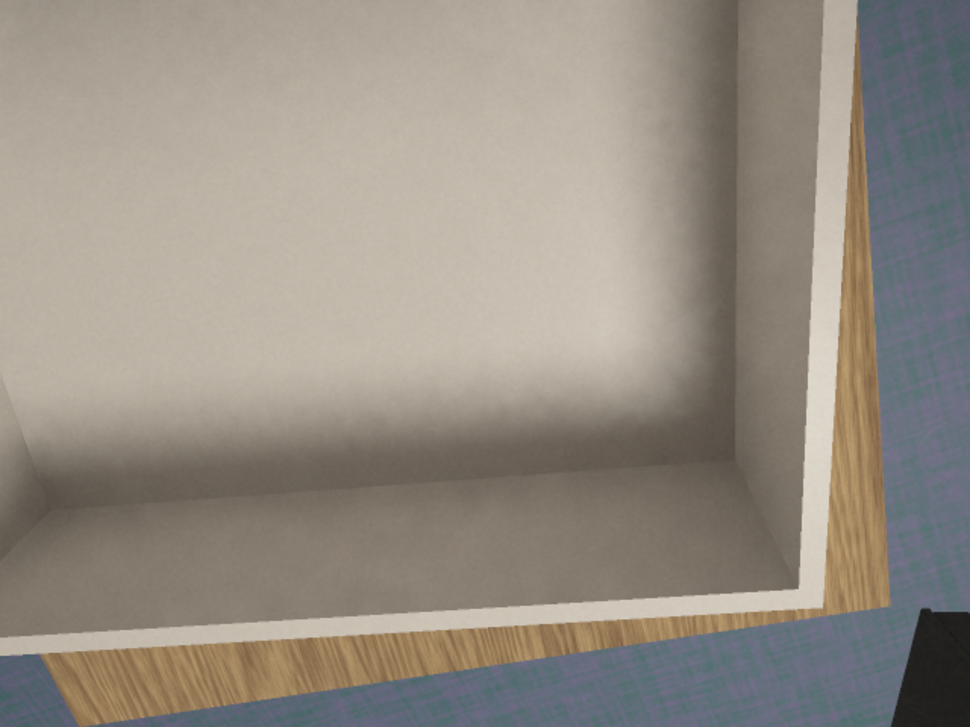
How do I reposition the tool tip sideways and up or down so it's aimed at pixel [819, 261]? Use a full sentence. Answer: The end effector points straight at pixel [819, 261] after shifting 3.1 in to the right and 0.6 in up.
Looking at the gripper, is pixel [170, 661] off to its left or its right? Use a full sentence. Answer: Horizontally, pixel [170, 661] is offset from the gripper to the left.
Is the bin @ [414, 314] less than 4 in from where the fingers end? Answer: No.
